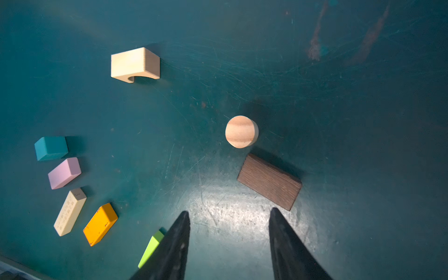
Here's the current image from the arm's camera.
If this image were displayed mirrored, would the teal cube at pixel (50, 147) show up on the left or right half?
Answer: right
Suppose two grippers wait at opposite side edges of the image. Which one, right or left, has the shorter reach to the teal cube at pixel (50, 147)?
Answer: left
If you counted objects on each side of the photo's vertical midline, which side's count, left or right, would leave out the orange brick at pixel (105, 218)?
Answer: right
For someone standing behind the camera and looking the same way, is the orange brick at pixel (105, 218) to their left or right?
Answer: left
